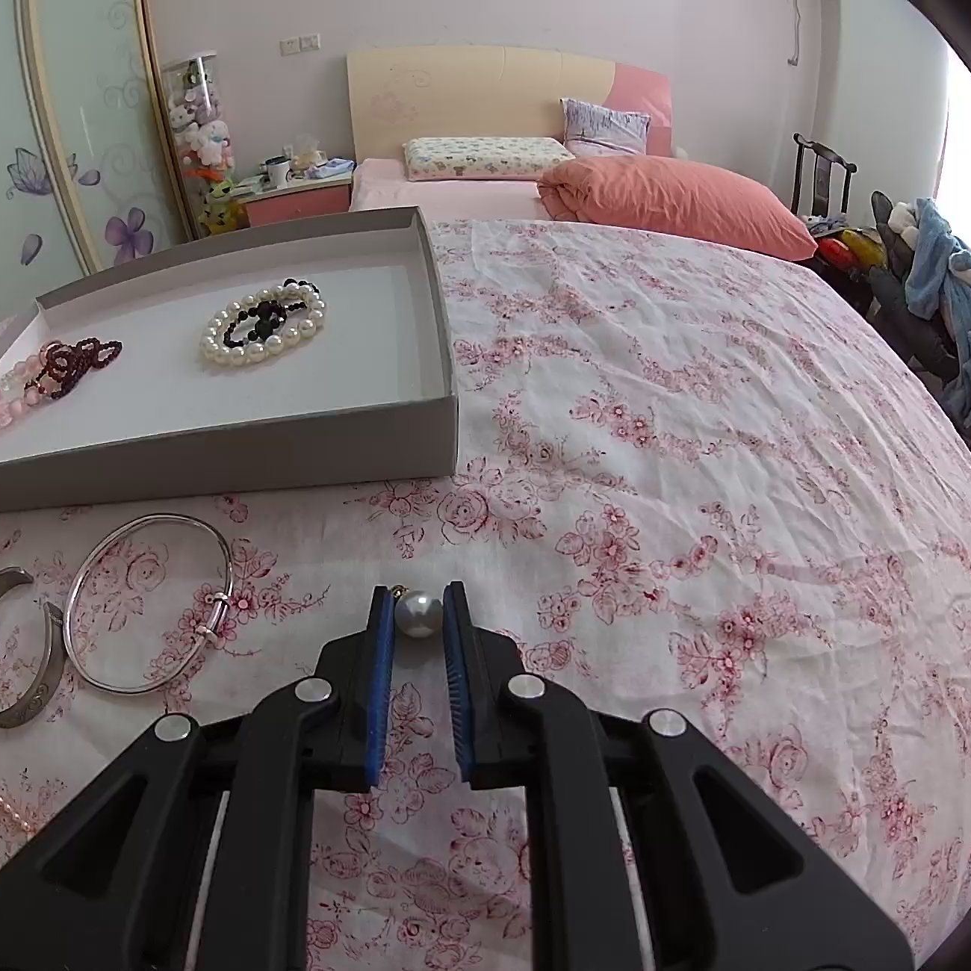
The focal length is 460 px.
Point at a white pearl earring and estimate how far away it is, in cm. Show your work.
Pixel: (420, 614)
Opposite edges: (417, 590), (417, 638)
Size in pixels = 638 - 590 = 48 px
True size ≈ 1.3 cm
Depth = focal length * true size / size in pixels = 460 * 1.3 / 48 = 12.5 cm
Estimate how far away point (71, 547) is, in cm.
14.7
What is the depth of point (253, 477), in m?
0.150
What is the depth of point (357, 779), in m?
0.064
